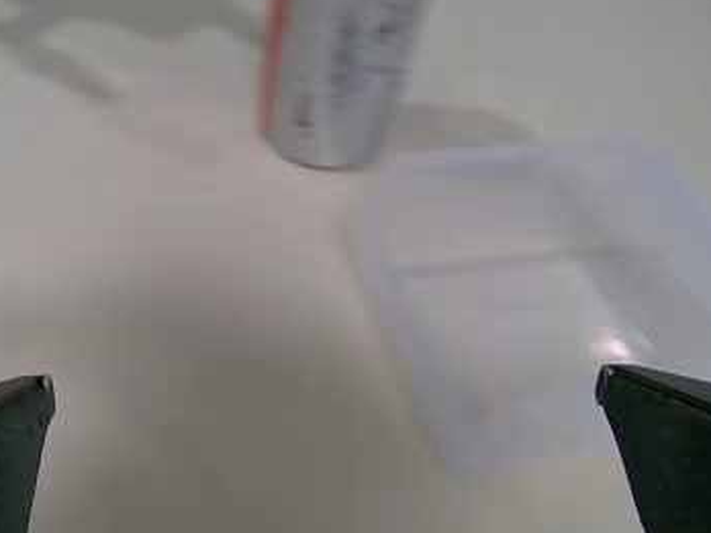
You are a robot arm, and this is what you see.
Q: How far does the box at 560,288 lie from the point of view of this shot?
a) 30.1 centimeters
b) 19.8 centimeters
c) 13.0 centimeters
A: a
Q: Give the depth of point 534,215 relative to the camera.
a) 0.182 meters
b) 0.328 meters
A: b
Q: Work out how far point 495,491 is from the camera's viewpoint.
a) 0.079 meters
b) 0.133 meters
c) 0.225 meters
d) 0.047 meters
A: c
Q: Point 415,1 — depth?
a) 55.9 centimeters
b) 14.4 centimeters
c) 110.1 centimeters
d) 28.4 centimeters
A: d
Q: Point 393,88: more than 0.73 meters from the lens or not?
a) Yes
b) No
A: b
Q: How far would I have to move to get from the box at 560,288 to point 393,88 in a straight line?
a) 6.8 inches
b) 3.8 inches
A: b
